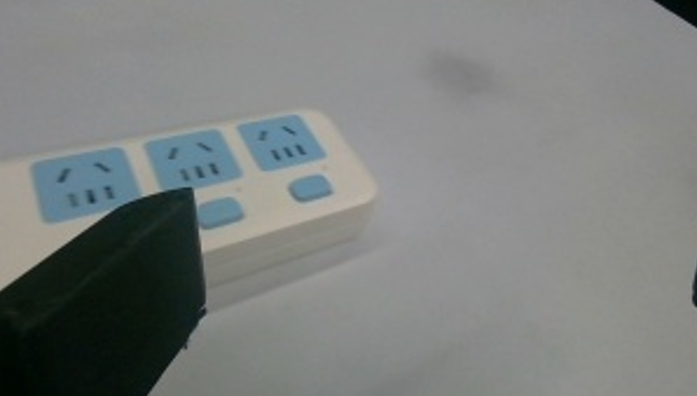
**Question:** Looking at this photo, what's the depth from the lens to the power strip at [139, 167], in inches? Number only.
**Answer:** 8.9

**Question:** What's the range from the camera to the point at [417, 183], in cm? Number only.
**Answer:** 29.6

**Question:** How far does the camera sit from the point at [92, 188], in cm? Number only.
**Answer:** 21.4

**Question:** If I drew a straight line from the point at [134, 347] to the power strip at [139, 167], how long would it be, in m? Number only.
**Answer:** 0.169

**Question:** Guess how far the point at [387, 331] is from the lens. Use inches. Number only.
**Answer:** 9.1

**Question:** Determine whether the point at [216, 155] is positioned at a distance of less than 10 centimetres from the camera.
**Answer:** No.

